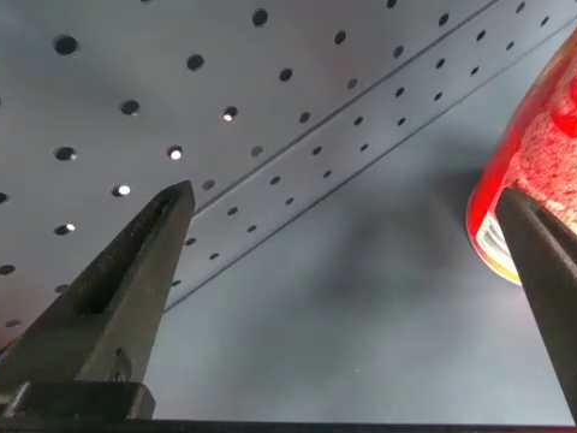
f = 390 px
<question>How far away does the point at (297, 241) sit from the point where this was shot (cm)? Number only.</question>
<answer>22</answer>
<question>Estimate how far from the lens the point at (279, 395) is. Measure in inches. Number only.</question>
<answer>8</answer>
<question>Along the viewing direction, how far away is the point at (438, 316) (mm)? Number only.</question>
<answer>183</answer>
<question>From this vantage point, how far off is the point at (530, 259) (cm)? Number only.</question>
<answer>10</answer>
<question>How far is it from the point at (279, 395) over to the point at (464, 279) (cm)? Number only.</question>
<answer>11</answer>
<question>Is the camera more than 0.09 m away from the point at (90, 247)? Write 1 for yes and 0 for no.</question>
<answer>1</answer>
